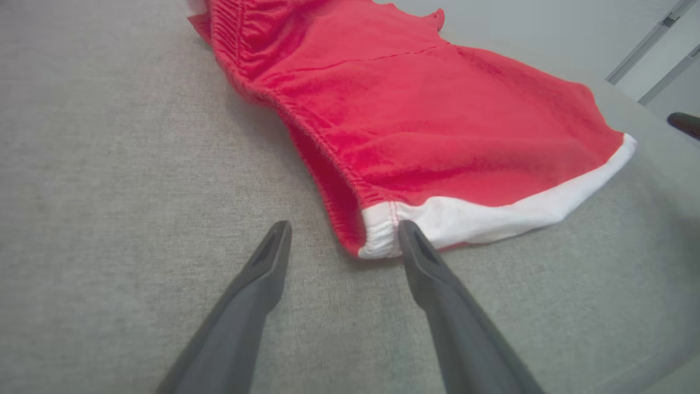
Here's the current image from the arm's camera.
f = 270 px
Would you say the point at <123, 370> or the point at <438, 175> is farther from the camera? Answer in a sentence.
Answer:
Of the point at <123, 370> and the point at <438, 175>, the one sitting further away is the point at <438, 175>.
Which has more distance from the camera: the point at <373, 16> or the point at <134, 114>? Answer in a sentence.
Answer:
Between the point at <134, 114> and the point at <373, 16>, the object deeper in the scene is the point at <373, 16>.
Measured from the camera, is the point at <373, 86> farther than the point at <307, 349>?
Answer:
Yep.
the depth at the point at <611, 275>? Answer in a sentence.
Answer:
The estimated depth of the point at <611, 275> from the camera is 15.8 centimetres.
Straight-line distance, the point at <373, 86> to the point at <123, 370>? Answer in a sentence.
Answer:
A straight line from the point at <373, 86> to the point at <123, 370> would be 18.5 centimetres long.
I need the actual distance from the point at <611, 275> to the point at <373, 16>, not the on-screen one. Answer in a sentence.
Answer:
The segment joining the point at <611, 275> and the point at <373, 16> has a length of 28.9 centimetres.
